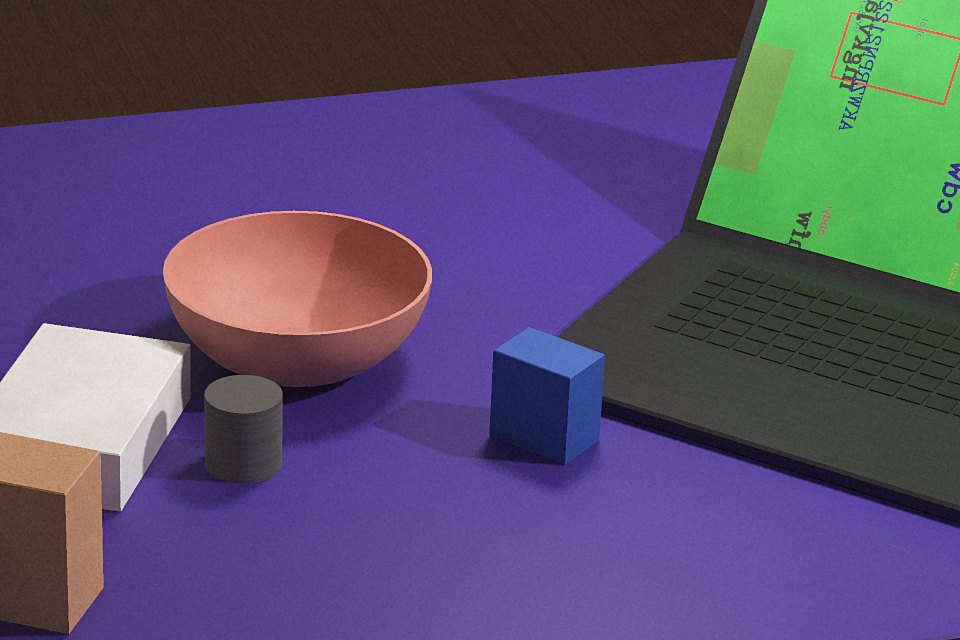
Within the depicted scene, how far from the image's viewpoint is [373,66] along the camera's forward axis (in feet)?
14.62

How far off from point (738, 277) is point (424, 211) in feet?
0.78

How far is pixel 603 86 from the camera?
2.42 metres

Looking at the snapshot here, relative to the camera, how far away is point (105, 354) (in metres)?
1.93

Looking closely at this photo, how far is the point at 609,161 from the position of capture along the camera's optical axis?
229.8 cm

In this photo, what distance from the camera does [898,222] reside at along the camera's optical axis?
2.12 meters

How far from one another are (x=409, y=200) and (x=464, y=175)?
59 millimetres

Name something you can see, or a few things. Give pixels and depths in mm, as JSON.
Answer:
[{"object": "box", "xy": [98, 398], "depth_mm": 1884}, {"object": "block", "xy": [546, 395], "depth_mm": 1901}]

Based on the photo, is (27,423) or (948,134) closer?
(27,423)

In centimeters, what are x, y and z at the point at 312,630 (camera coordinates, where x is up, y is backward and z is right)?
(-17.3, -174.6, -9.3)

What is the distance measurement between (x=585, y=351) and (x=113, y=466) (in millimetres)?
298

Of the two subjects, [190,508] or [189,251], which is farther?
[189,251]

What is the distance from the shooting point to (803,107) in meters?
2.16

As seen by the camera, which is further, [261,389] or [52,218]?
[52,218]

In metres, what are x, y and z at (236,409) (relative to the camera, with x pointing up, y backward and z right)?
(-0.053, -1.862, -0.144)

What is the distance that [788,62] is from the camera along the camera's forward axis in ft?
7.11

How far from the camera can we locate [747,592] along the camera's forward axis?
179.7cm

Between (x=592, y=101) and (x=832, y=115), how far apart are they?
289 millimetres
